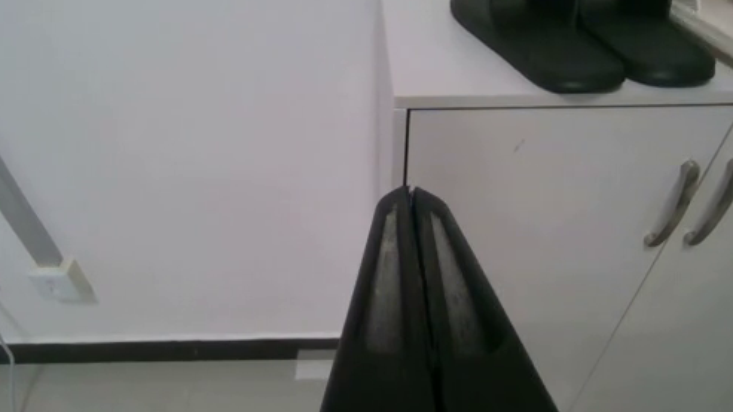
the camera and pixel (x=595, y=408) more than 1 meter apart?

no

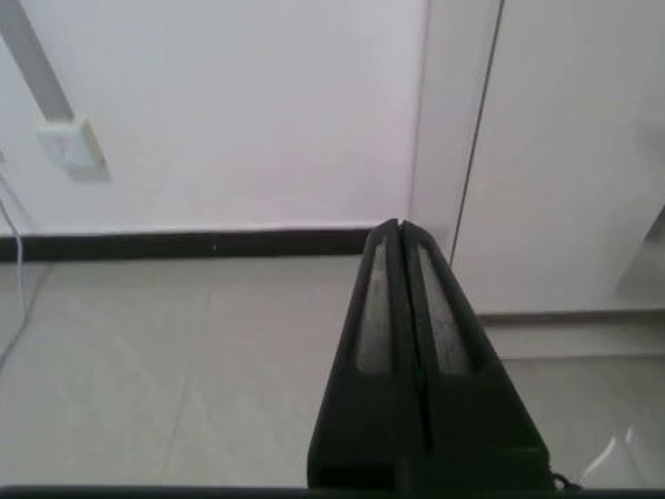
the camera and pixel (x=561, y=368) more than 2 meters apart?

no

